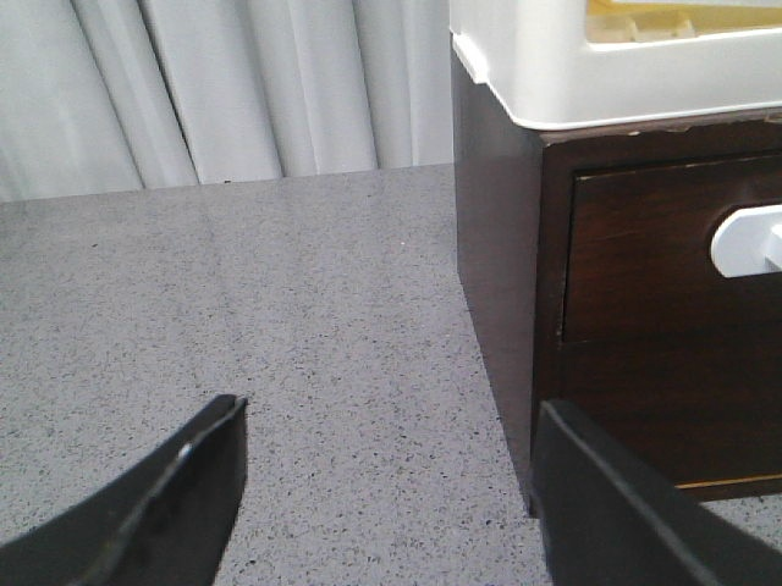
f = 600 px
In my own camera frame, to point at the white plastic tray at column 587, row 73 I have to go up.
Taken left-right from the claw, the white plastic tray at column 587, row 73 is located 7.0 centimetres right.
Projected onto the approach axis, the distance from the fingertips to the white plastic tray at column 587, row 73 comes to 12.3 centimetres.
